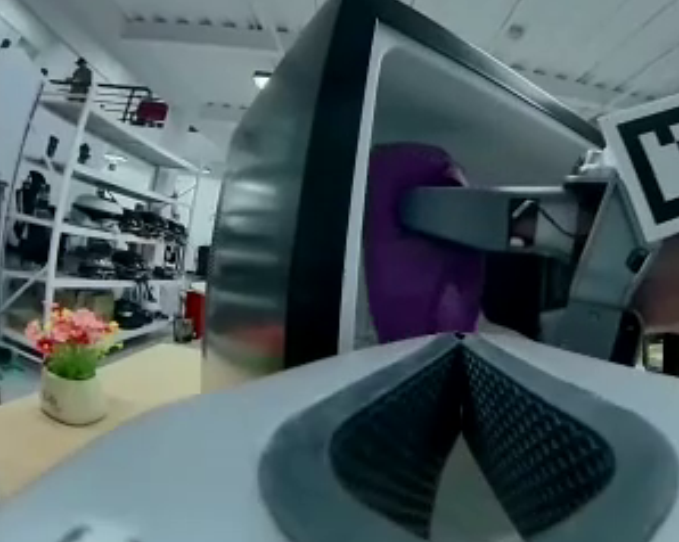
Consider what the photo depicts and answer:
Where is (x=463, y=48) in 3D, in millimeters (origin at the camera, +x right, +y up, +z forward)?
(68, 131, 165)

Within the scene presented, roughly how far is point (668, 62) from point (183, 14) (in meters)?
4.284

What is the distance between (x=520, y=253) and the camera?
0.508 ft

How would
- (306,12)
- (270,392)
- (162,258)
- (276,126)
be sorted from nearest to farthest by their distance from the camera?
(270,392) < (276,126) < (306,12) < (162,258)

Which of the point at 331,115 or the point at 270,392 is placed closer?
the point at 270,392

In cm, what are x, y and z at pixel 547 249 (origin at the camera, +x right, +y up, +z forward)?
(9.7, 0.6, 14.4)

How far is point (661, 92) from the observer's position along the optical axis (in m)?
2.075

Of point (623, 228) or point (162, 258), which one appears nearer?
point (623, 228)

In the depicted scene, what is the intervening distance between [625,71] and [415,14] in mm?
3406

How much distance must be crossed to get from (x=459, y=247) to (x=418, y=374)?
0.331ft

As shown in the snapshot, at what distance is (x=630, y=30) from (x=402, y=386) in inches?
117.82

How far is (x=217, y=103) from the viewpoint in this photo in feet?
12.998

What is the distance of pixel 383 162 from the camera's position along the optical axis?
0.691 ft

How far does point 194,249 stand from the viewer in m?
4.118

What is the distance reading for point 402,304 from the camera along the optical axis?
0.195 m

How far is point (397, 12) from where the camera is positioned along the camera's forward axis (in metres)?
0.145

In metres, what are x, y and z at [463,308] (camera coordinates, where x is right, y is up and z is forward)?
(0.067, -0.023, 0.188)

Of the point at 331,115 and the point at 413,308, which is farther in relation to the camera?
the point at 413,308

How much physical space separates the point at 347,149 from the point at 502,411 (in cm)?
11.3

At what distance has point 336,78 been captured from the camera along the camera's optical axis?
0.447 ft

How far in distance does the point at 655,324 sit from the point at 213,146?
15.334ft

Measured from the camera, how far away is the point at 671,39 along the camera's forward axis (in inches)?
54.14

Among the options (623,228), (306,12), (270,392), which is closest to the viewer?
(270,392)
